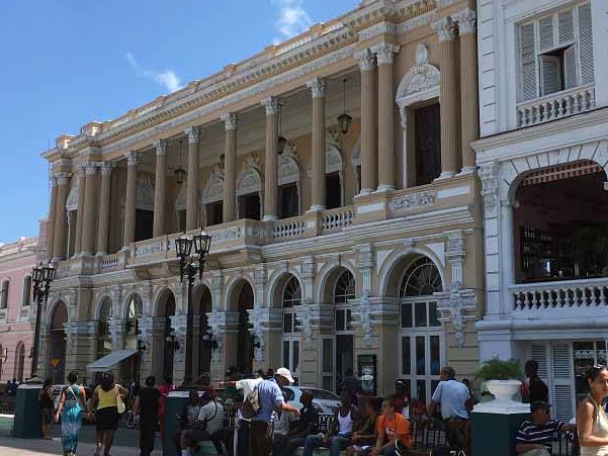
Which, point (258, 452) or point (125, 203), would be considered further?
point (125, 203)

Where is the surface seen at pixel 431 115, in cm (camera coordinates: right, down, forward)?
(366, -322, 2496)

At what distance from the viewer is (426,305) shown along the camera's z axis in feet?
78.4

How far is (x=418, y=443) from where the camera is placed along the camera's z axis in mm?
16317

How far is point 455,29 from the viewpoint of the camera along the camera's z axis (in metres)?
23.8

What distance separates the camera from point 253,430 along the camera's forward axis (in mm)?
12831

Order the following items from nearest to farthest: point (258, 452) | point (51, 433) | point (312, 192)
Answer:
point (258, 452), point (51, 433), point (312, 192)

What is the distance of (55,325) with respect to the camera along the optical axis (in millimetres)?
40891

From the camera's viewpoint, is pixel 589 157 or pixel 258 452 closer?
pixel 258 452

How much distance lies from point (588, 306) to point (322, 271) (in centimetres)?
973

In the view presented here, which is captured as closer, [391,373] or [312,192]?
[391,373]

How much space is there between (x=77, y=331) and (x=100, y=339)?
1.04m

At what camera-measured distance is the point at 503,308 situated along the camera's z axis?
2052cm

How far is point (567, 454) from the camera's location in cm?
1394

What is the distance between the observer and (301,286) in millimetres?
27387

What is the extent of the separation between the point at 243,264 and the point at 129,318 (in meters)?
8.06

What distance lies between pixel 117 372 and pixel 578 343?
841 inches

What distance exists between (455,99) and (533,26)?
10.3 ft

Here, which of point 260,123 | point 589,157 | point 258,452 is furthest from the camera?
point 260,123

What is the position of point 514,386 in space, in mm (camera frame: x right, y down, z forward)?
(2916, 2198, 12147)

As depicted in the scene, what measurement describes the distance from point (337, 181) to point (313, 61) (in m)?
5.19

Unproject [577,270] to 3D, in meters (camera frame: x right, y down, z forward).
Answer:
(6.70, 1.04, 21.35)

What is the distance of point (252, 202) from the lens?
35.9 meters
